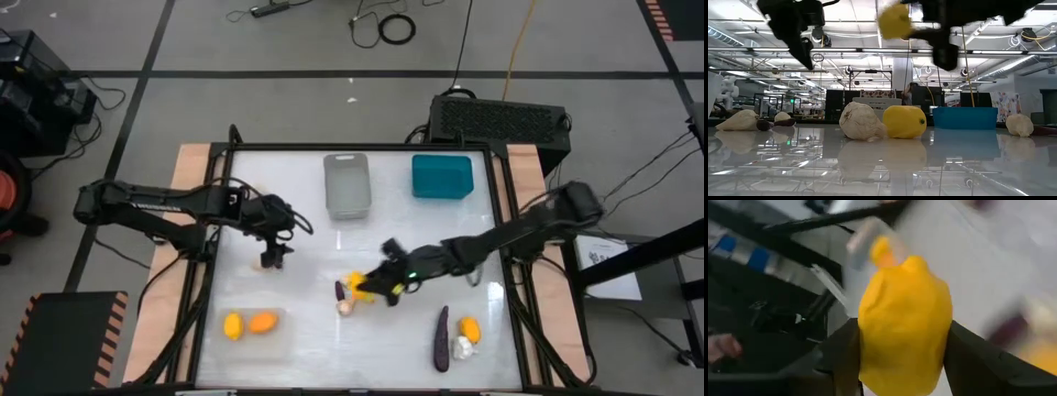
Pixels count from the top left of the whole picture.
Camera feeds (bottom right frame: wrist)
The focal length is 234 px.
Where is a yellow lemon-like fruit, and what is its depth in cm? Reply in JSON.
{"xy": [903, 336], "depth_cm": 8.9}
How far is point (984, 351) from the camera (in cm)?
7.5
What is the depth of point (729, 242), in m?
3.78
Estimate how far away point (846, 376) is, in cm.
7.0
